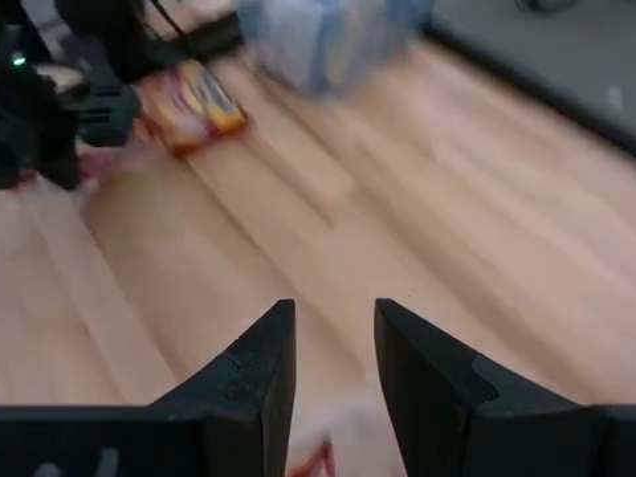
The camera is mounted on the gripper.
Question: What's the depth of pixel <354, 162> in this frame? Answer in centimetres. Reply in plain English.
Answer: Seen from the camera, pixel <354, 162> lies at a depth of 51.2 cm.

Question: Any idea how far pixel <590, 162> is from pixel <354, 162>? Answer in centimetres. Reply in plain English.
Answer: Between pixel <590, 162> and pixel <354, 162>, the distance is 26.6 cm.

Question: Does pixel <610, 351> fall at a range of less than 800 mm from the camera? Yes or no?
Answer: yes

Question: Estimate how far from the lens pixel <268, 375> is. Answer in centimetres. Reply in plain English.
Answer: From the lens, pixel <268, 375> is about 6.5 cm away.

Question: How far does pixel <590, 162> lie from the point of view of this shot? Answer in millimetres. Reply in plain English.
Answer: Pixel <590, 162> is at a depth of 498 mm.

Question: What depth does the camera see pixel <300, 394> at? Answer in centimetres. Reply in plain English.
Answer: From the lens, pixel <300, 394> is about 37.2 cm away.

